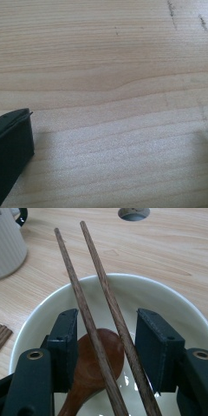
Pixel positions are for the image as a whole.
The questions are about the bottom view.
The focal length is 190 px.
What margin of depth does the bowl @ (x=172, y=307) have over the surface at (x=70, y=399)?
2.6 centimeters

Let me know how far beyond the surface at (x=161, y=288) the surface at (x=57, y=217) sits along the viewing direction.
18.0 centimeters

Is the brown wooden spoon @ (x=87, y=361) nearer the camera than the surface at (x=102, y=217) is?
yes

Camera-to-surface at (x=95, y=284) range?
14.2 centimeters

How far away does the surface at (x=48, y=316) sit from the point where this was shot?
13.6 centimeters

What's the camera's distance to the surface at (x=191, y=334)?
12.4 centimeters

Distance between the bowl @ (x=172, y=307) and the brown wooden spoon @ (x=87, y=361) please
7.1 centimeters

